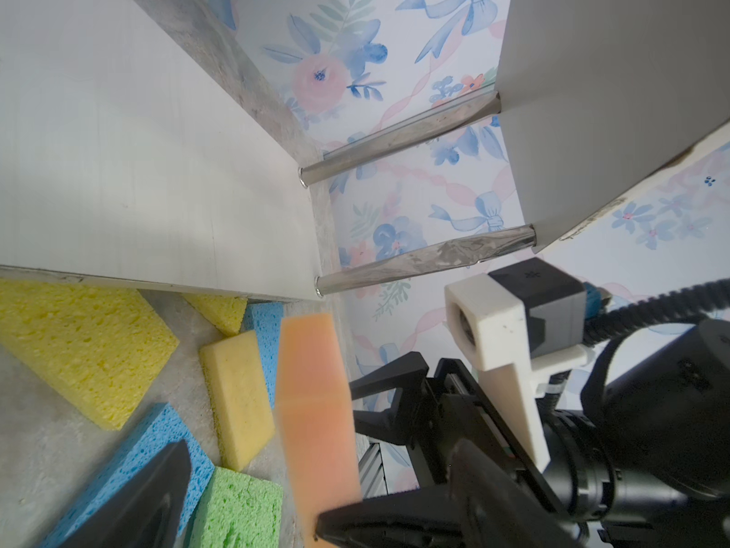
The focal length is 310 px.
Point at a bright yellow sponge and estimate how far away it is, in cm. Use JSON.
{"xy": [231, 358], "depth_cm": 30.9}
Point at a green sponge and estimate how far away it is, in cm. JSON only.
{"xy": [240, 503], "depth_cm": 28.3}
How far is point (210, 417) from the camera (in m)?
0.29
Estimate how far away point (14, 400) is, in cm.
17.0
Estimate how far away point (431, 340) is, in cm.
73.0
